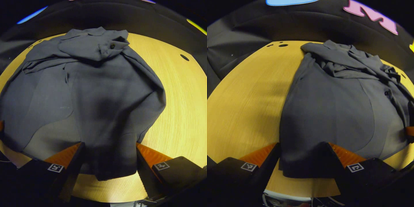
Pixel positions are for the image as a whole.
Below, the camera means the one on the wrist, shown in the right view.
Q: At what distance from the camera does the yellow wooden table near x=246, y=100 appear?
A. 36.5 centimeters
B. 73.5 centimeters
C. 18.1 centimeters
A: C
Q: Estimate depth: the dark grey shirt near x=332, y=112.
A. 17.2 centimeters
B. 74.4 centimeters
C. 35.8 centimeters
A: A
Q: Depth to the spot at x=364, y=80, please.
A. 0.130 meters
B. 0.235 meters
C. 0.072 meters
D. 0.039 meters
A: B
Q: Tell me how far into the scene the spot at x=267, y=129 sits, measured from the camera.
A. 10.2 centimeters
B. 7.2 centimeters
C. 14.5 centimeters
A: C
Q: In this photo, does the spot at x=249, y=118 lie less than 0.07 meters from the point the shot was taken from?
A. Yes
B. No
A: B
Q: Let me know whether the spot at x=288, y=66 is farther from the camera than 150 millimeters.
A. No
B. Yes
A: B
